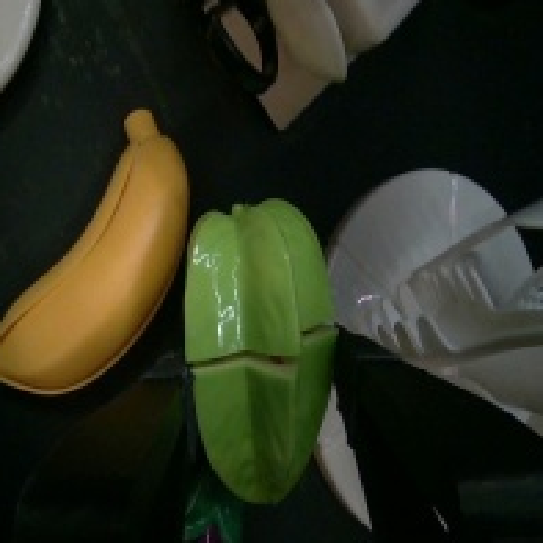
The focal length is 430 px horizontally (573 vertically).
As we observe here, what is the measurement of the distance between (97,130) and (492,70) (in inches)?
7.67

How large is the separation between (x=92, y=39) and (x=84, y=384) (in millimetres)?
97

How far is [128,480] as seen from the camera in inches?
2.88

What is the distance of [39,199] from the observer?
6.10 inches

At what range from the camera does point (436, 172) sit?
0.208 m

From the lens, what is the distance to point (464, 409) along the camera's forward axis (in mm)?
91

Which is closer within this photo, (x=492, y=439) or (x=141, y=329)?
(x=492, y=439)

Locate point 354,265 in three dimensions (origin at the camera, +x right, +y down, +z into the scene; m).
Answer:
(0.035, -0.002, 0.189)

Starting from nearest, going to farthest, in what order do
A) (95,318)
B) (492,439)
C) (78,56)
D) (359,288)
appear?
(492,439) < (95,318) < (78,56) < (359,288)

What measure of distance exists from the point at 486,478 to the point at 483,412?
0.058ft

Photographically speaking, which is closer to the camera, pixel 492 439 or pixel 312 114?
pixel 492 439

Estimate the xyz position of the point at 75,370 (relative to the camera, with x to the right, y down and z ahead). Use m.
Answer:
(-0.065, 0.025, 0.138)

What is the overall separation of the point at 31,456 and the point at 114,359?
43mm

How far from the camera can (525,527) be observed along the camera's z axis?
7.3cm

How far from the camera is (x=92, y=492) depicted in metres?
0.070

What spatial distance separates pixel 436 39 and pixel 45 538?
0.741 ft

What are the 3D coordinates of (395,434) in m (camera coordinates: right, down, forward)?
(0.027, 0.027, 0.095)

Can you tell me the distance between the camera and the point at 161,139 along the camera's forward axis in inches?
6.10

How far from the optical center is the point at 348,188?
199 mm

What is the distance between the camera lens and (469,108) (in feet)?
0.739

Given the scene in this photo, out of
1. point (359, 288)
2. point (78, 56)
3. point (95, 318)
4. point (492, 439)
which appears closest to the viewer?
point (492, 439)

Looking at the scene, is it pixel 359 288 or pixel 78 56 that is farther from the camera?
pixel 359 288

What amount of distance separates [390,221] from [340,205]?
22 millimetres
